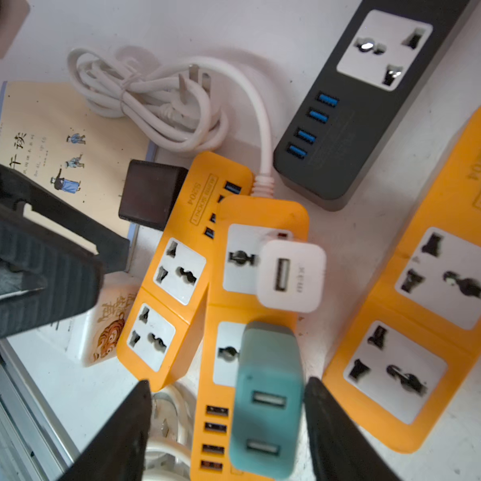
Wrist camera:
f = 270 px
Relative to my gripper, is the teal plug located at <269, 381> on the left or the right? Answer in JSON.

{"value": "right"}

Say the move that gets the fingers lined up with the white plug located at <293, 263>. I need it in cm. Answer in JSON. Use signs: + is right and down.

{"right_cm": 2.5, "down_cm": -3.2}

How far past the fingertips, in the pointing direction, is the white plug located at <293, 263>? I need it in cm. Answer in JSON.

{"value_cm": 3.1}

